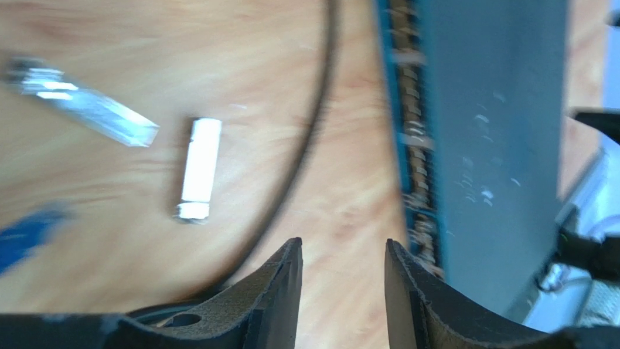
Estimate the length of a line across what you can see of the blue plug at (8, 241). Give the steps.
Real size ≈ 1.4 cm
Endpoints: (2, 230), (20, 260)
Size in pixels = √((20 - 2)² + (260 - 230)²) = 35 px
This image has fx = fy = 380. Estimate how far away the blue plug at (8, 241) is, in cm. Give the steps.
Distance from the camera = focal length · real size / size in pixels = 380 · 1.4 / 35 = 15.2 cm
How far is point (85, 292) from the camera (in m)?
0.19
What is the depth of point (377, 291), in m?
0.37
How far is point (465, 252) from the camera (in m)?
0.38
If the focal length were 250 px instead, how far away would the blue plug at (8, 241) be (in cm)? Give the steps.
Distance from the camera = focal length · real size / size in pixels = 250 · 1.4 / 35 = 10.0 cm
